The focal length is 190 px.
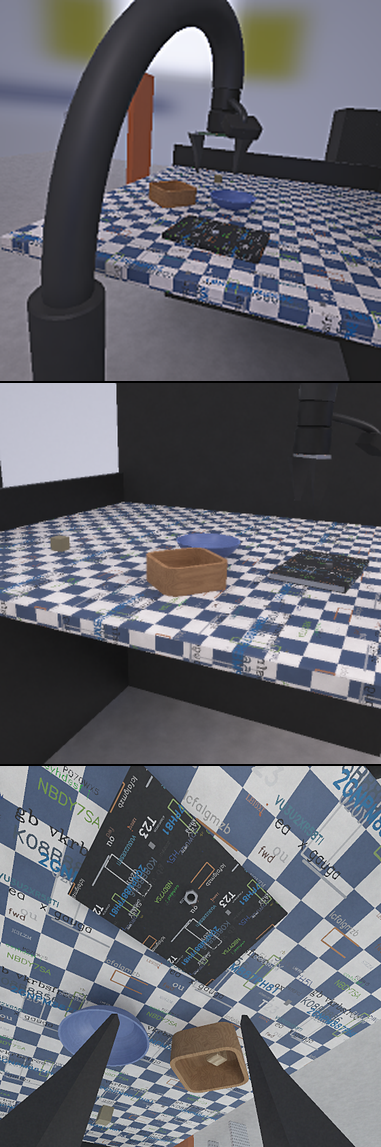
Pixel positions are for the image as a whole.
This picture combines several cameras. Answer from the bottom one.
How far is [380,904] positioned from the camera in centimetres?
22.6

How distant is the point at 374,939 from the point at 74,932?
37.7cm

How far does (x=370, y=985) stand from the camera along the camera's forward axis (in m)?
0.29

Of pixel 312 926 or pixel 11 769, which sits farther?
pixel 312 926

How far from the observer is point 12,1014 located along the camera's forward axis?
0.31 meters

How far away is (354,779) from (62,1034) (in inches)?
17.45

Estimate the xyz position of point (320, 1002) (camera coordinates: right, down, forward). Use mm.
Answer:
(203, 72, 303)

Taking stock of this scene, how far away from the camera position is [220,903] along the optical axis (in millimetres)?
211

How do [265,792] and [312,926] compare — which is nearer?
[265,792]

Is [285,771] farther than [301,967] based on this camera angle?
No

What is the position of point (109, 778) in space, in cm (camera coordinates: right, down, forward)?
(-6.9, -15.3, 16.8)

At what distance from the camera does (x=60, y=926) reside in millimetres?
237

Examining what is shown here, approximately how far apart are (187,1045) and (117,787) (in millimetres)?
324

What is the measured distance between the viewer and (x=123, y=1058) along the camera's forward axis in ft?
1.08

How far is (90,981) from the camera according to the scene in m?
0.28

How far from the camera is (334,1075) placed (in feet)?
5.95

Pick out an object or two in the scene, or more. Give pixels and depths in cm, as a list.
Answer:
- block (217, 1057): 32.8 cm
- cube (105, 1115): 45.8 cm
- nut (192, 900): 20.4 cm
- book (158, 875): 19.6 cm
- tray (198, 1067): 38.5 cm
- bowl (89, 1021): 31.7 cm

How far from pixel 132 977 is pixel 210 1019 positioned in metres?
0.14
